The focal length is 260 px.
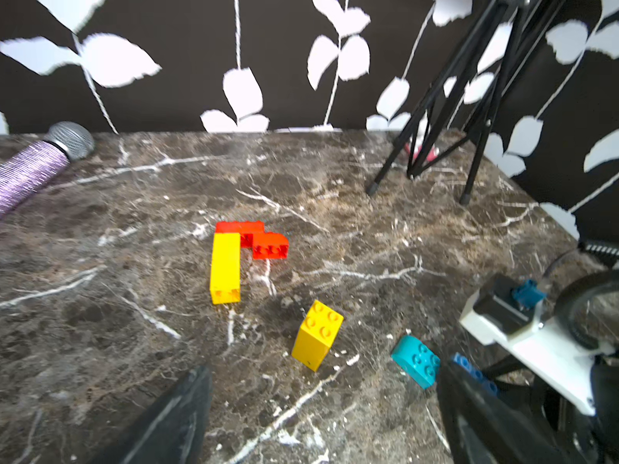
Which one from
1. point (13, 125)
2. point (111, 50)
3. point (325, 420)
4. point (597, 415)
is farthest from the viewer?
point (13, 125)

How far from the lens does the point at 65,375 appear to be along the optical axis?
25.8cm

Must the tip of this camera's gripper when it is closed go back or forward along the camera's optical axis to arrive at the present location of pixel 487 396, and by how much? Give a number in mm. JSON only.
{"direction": "back", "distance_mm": 24}

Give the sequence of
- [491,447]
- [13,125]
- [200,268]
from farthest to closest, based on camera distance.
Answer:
[13,125]
[200,268]
[491,447]

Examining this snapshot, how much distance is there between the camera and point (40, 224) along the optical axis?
34.8cm

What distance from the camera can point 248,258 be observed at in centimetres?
36.7

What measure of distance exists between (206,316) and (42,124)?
46.1 cm

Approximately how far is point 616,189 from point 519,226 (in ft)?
0.701

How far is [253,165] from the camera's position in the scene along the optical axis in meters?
0.491

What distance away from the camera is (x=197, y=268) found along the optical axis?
34.6cm

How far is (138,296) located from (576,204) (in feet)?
2.825

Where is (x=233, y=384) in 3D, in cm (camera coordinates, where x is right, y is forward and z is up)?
(-7.8, 27.4, -14.6)

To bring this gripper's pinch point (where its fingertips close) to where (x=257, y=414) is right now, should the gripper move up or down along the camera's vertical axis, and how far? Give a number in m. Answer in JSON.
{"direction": "down", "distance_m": 0.119}

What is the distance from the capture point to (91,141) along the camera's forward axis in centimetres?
42.0

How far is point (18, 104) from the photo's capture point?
437 millimetres

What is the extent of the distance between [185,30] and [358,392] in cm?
56.0

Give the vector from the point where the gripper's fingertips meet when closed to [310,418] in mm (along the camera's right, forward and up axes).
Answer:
(-3, 169, -127)

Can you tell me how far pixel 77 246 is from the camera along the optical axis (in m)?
0.338

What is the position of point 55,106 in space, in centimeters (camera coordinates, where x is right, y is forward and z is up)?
(-42.9, 45.4, 19.9)

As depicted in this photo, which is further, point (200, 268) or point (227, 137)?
point (227, 137)

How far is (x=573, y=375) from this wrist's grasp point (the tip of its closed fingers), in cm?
20.8

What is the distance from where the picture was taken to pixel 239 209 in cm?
41.9

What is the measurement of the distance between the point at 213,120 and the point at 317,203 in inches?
11.45

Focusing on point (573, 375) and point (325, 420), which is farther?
point (325, 420)

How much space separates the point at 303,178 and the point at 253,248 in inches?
7.51

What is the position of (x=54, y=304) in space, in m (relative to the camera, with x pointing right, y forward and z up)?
(-0.274, 0.294, -0.073)

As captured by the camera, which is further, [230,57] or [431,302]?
[230,57]
